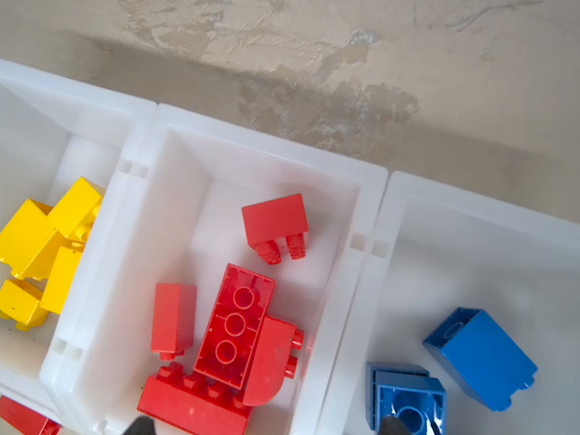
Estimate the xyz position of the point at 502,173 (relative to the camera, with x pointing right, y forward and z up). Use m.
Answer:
(0.138, 0.245, 0.026)

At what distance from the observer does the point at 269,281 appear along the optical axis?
0.727ft

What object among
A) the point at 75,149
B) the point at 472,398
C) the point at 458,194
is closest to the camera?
the point at 458,194

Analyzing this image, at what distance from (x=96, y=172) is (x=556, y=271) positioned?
0.984 ft

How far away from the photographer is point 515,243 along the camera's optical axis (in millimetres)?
174

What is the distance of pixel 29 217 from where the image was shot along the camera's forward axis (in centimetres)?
22.6

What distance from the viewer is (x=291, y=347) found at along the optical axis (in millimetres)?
199

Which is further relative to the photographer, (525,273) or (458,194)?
(525,273)

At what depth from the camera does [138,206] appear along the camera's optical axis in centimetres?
17.4

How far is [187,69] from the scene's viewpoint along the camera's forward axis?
27.8 centimetres

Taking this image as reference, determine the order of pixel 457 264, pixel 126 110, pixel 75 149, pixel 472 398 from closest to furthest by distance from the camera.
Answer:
pixel 126 110 < pixel 472 398 < pixel 457 264 < pixel 75 149

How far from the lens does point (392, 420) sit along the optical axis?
0.090 metres

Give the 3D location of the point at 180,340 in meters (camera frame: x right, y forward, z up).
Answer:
(-0.068, 0.209, -0.071)

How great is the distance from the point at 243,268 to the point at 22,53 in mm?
265

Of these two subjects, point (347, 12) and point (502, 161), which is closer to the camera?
point (502, 161)

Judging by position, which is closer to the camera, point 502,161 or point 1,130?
point 1,130

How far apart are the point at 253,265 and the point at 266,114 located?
105 mm

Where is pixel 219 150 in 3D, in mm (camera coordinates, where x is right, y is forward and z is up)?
(-38, 190, 33)

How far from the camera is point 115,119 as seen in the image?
20.0 centimetres

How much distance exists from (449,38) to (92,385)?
1.005 feet

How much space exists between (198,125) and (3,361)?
18.1 cm

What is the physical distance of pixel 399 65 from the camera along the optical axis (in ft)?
0.873

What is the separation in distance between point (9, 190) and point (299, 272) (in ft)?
0.671
